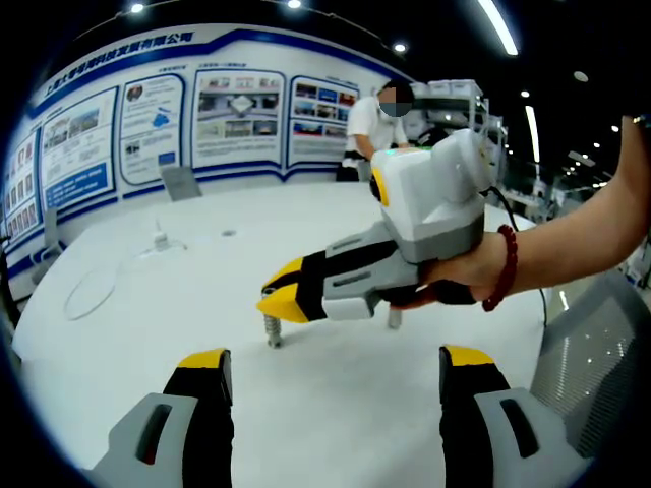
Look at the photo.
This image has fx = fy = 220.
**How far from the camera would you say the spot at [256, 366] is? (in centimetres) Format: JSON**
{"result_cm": 18.0}

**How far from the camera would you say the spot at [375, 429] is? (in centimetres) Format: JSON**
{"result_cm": 12.6}

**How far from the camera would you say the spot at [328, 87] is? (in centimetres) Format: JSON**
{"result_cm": 205.3}

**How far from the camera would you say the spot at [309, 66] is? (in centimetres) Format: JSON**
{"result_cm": 180.2}

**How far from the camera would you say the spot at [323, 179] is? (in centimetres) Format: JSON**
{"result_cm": 261.3}

